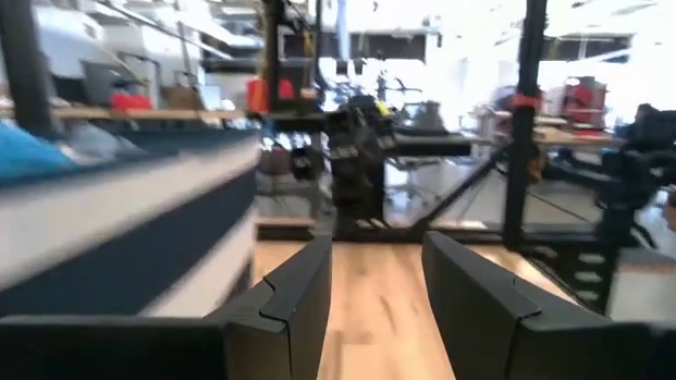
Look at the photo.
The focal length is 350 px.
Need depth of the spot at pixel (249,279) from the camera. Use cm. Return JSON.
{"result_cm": 49.4}

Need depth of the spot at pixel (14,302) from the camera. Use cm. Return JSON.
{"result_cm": 13.8}

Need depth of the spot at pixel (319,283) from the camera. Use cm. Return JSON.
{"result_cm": 9.0}

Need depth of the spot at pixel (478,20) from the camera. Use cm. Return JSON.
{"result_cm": 478.8}

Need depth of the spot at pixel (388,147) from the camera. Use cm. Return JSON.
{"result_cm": 61.8}

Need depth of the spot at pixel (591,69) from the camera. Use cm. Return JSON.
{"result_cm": 496.3}

